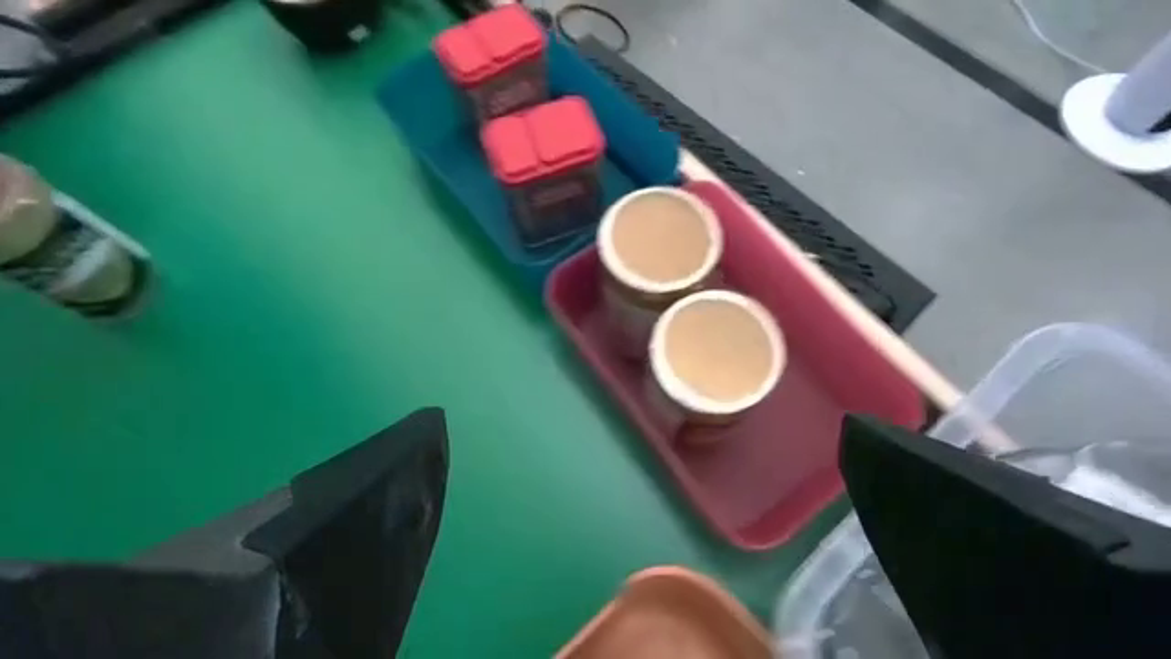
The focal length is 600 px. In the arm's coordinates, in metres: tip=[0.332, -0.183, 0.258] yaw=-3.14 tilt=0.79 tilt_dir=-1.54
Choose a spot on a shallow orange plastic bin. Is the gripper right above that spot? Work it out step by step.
Shallow orange plastic bin: at (672, 619)
Where the gripper would land: (624, 555)
Error right in the image ≈ 0.026 m
Error up in the image ≈ -0.034 m
Image right, in the arm's axes = (cos(yaw), sin(yaw)) = (cos(-3.14), sin(-3.14)) = (-1.000, -0.002)
Image up, in the arm's axes = (-sin(yaw), cos(yaw)) = (0.002, -1.000)
Move = error right · image right + error up · image up = 0.026 · (-1.000, -0.002) + (-0.034) · (0.002, -1.000) = (-0.026, 0.034) m
Goal = tip + move = (0.332, -0.183) + (-0.026, 0.034) = (0.306, -0.149) m
Distance to move = √((-0.026)² + 0.034²) = 0.043 m
Lined up (within 0.02 m)? 0.043 ≥ 0.02, so no
